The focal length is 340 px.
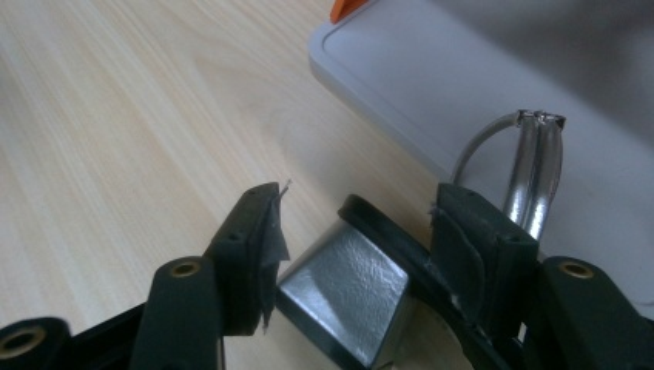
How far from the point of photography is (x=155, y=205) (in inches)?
7.48

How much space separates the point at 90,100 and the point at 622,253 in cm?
32.0

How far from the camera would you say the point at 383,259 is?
0.387ft

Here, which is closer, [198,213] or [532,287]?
[532,287]

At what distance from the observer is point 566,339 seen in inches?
2.15

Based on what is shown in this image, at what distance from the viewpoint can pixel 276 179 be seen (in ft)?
0.624

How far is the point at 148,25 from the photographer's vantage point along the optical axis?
24.3 centimetres

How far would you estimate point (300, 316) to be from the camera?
114mm

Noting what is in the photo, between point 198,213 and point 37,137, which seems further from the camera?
point 37,137

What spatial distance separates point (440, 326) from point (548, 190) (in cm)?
8.0

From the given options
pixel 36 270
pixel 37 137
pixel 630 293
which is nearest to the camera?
pixel 630 293

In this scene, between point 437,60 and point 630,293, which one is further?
point 437,60

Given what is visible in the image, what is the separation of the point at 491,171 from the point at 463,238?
115mm

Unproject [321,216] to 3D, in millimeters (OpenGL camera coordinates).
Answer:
(-2, -16, -180)

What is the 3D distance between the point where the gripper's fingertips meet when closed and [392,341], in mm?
51

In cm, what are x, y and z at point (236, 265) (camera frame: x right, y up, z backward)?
(-1.9, -1.7, -7.0)

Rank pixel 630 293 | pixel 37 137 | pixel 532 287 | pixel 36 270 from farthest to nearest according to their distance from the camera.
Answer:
pixel 37 137
pixel 36 270
pixel 630 293
pixel 532 287

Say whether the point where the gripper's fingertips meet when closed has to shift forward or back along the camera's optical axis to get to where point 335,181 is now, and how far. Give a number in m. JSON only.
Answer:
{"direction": "forward", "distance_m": 0.075}

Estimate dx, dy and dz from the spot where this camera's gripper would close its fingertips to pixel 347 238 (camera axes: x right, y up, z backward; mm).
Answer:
(-1, -11, -10)

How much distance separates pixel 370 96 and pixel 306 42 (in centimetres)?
6.6

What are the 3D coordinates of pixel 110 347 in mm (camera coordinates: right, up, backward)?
(-40, -30, -62)

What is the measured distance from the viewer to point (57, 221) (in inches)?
7.51

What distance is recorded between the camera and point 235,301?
72mm

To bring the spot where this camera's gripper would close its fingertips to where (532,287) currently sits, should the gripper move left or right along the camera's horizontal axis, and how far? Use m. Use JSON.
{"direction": "right", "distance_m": 0.035}

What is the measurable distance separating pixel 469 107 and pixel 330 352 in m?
0.156

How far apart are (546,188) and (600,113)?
4.58 inches

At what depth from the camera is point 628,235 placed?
6.45 inches
